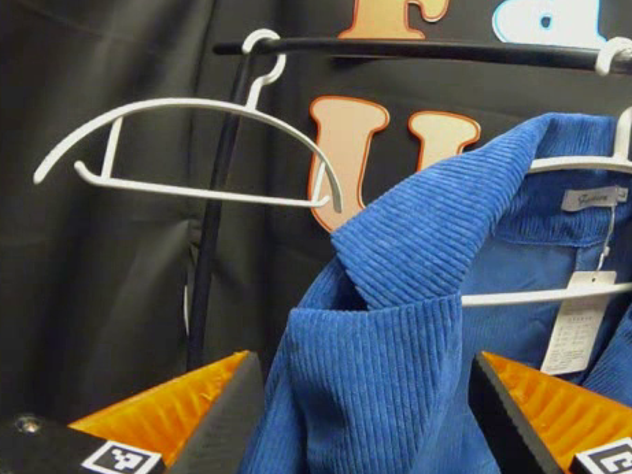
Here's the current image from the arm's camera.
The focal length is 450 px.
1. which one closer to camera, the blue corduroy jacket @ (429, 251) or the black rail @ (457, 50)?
The blue corduroy jacket, by the look of it.
